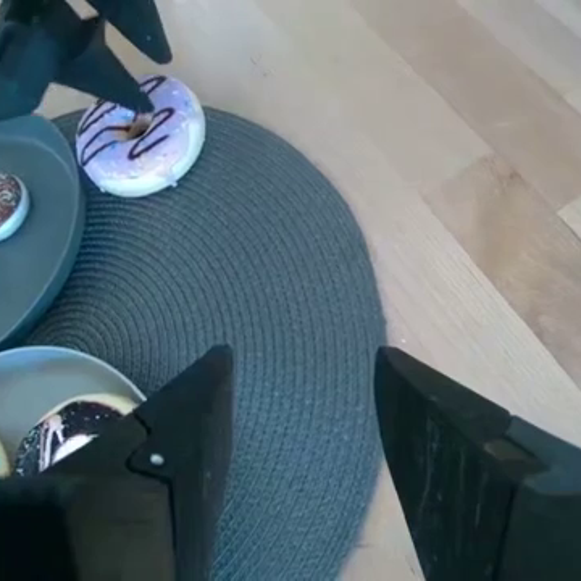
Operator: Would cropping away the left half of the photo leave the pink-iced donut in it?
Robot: no
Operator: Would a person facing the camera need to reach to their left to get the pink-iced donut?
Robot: no
